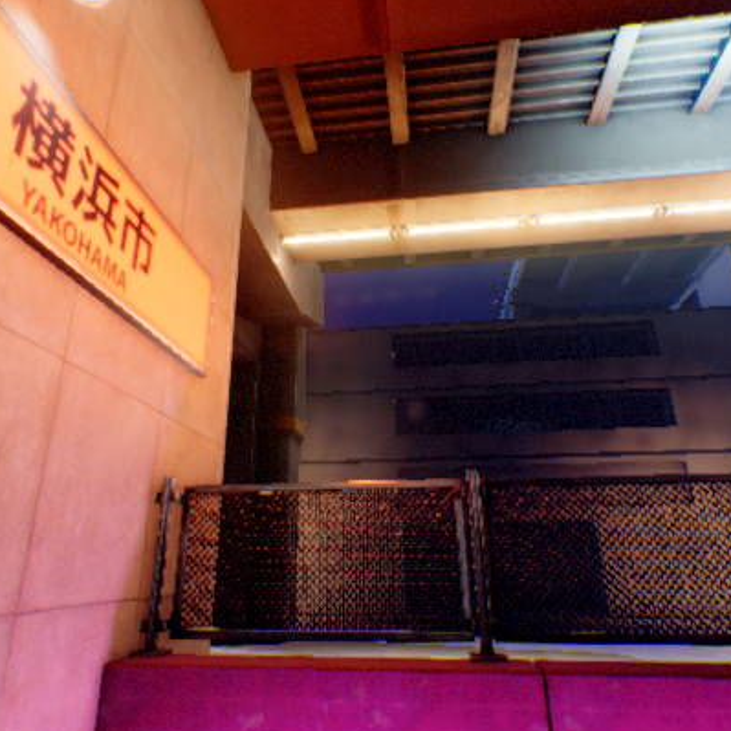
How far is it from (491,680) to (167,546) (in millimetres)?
2614

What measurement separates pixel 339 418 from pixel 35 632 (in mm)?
22435

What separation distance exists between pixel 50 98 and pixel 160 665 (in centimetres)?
384

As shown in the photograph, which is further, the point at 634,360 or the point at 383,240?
the point at 634,360

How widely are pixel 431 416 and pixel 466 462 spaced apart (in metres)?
2.76

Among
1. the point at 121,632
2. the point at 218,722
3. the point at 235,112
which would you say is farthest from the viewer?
the point at 235,112

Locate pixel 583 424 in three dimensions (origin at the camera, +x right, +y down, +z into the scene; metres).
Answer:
(9.26, 2.37, 25.78)

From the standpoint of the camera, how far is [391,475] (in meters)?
24.9

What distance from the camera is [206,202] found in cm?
642

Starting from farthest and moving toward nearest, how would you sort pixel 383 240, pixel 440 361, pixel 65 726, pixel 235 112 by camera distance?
pixel 440 361, pixel 383 240, pixel 235 112, pixel 65 726

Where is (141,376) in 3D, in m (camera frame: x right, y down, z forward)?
(-1.87, 0.07, 4.82)

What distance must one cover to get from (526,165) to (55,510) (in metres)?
9.43

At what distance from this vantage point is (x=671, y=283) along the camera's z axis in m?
51.6

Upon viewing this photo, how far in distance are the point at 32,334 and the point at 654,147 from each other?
1047 centimetres

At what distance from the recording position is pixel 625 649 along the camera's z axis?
12.0 metres

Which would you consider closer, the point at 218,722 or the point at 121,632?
the point at 218,722

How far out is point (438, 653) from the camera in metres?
11.5

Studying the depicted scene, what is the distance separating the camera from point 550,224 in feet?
37.5

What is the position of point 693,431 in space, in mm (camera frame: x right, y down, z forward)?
(12996, 2489, 24203)

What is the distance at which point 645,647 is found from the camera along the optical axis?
1224 centimetres

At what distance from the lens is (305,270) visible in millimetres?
13886

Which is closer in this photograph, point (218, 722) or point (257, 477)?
point (218, 722)

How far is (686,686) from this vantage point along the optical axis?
3816mm
